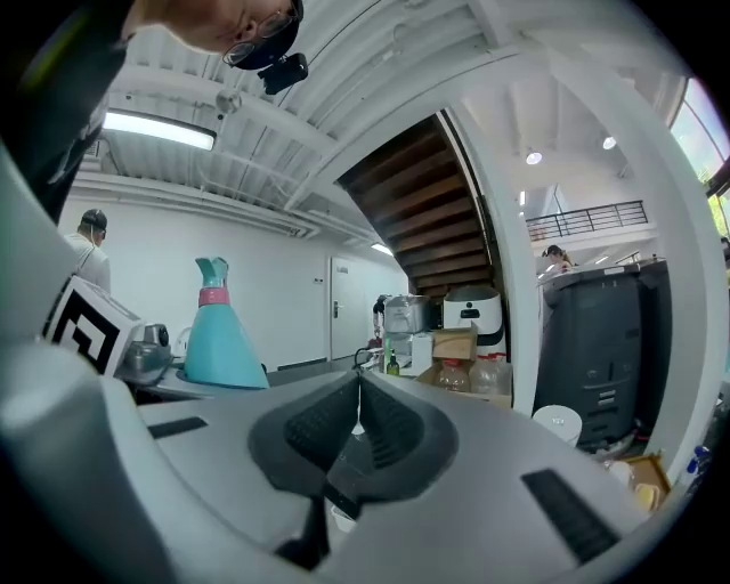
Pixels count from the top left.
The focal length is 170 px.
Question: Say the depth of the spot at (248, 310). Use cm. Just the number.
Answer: 213

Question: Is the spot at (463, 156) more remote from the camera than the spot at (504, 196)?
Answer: yes

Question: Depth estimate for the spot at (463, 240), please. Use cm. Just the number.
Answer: 199

